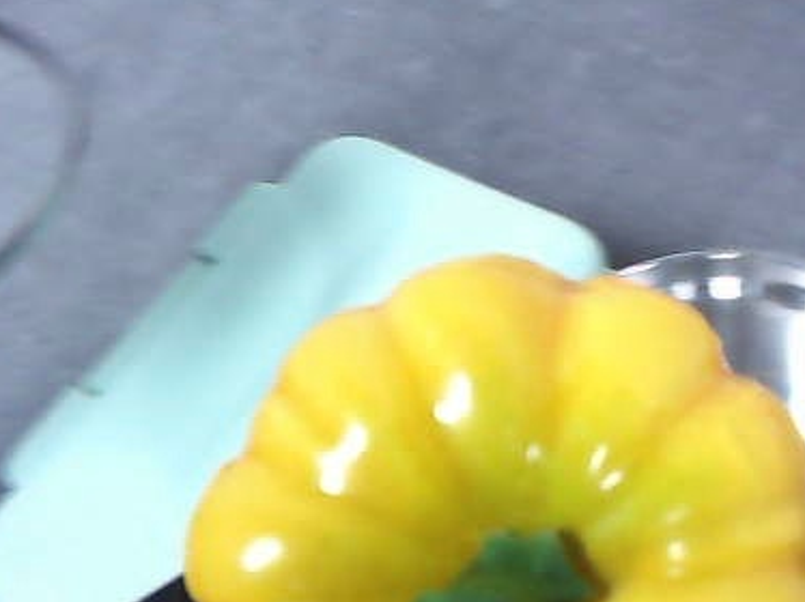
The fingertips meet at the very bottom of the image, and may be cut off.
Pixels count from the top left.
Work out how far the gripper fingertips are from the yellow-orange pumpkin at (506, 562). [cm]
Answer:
2.6 cm
